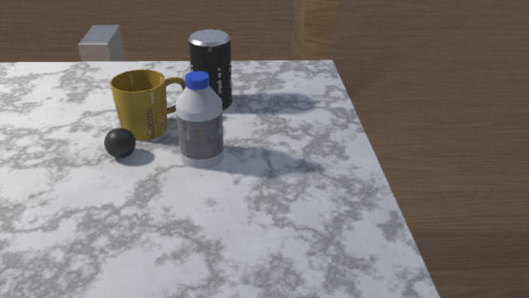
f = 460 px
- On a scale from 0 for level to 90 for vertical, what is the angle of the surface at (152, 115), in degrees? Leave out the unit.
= 86
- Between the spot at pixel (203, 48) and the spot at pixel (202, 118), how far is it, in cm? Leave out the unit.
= 15.8
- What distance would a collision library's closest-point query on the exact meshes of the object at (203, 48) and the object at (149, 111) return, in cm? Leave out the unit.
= 1.8
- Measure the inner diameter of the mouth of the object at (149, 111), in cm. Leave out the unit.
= 7.5
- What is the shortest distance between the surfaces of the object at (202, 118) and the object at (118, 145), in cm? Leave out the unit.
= 6.2
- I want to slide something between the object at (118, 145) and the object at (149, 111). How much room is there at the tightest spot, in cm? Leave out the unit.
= 1.8
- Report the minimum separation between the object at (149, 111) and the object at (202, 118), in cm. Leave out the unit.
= 5.1
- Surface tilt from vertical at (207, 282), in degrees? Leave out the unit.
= 90
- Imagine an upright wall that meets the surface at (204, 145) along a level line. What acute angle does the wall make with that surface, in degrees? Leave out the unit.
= 0
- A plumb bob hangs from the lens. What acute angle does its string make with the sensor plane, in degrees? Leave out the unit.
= 34
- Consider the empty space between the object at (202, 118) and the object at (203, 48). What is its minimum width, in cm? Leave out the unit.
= 9.2
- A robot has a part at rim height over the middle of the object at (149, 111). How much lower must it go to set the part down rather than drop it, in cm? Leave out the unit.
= 8.1
